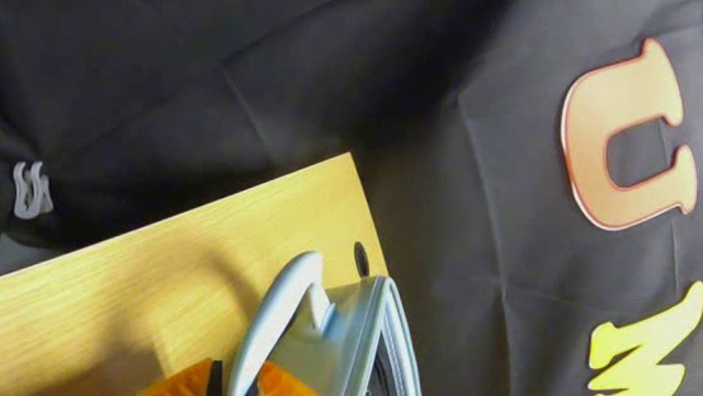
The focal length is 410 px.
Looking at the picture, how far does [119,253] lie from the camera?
0.122 m

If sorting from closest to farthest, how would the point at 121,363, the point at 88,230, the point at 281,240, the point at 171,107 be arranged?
the point at 121,363
the point at 281,240
the point at 171,107
the point at 88,230

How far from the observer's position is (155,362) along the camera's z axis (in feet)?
0.403

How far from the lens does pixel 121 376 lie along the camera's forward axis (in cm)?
10.5

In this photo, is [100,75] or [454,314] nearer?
[100,75]

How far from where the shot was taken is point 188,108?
58.1 centimetres

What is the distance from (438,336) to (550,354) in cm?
21.4

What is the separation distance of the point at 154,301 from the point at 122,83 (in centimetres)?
51.8

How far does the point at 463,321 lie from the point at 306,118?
0.438m

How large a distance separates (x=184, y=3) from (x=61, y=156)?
41.8cm

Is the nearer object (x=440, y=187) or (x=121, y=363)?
(x=121, y=363)

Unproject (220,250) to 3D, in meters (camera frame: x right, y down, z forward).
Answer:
(-0.064, 0.030, 0.188)

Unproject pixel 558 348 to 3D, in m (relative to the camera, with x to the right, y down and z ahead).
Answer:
(0.375, 0.280, 0.582)

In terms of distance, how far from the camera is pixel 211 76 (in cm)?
54.9

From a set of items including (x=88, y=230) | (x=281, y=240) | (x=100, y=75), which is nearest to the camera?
(x=281, y=240)

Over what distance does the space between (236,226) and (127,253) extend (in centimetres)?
8.7

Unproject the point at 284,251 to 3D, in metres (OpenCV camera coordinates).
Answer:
(-0.044, 0.041, 0.264)

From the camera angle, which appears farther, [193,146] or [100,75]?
[193,146]

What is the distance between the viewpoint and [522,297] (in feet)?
1.903

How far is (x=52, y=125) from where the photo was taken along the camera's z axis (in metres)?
0.519

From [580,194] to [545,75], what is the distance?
19.6 centimetres

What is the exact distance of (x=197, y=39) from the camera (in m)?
0.483

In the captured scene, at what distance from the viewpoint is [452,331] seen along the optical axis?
0.617m
